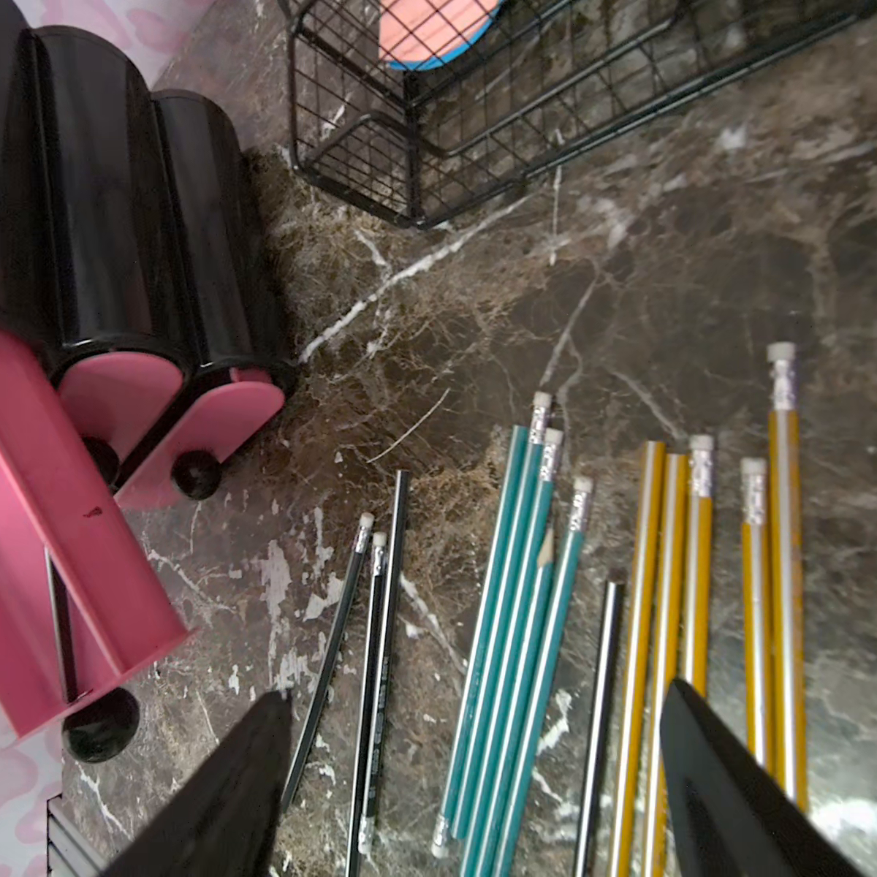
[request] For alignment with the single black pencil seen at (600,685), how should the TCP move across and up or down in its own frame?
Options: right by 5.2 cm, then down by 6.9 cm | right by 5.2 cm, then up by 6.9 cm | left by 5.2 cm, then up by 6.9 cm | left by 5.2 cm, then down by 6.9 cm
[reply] right by 5.2 cm, then down by 6.9 cm
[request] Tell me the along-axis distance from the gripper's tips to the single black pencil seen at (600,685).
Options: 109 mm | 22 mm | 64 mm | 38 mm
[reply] 64 mm
